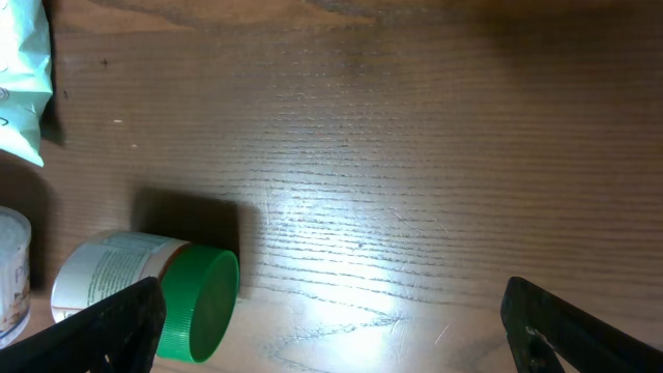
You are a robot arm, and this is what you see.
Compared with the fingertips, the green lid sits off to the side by 2.8in left.
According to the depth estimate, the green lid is 7.2in from the camera.
